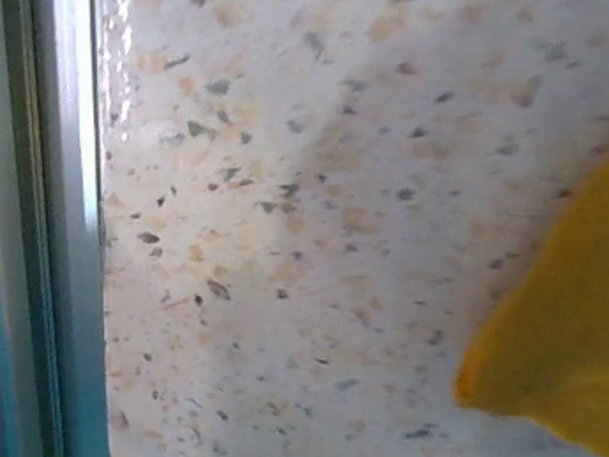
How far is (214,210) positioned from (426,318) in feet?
0.132

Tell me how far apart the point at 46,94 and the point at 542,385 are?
3.80 inches

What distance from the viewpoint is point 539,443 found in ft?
0.422

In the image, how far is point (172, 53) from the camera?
0.346 feet

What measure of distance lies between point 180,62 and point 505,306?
0.215ft

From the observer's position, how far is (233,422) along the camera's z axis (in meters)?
0.131

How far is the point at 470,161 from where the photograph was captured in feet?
0.354

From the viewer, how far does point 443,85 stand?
104 mm

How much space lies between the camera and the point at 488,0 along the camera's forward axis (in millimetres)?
98

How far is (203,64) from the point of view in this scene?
0.347 feet

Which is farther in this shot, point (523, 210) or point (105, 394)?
point (105, 394)

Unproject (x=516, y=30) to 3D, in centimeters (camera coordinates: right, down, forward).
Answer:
(3.1, -2.9, 9.9)

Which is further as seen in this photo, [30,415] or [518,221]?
[30,415]

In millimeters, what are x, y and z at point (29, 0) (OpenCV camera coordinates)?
(-40, -33, 108)

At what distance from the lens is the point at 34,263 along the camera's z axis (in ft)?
0.427

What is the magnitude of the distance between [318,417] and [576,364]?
0.160ft

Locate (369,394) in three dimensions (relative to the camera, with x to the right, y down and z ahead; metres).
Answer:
(0.012, 0.031, 0.127)

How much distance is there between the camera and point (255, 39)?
104 mm

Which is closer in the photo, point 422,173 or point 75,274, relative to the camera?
point 422,173
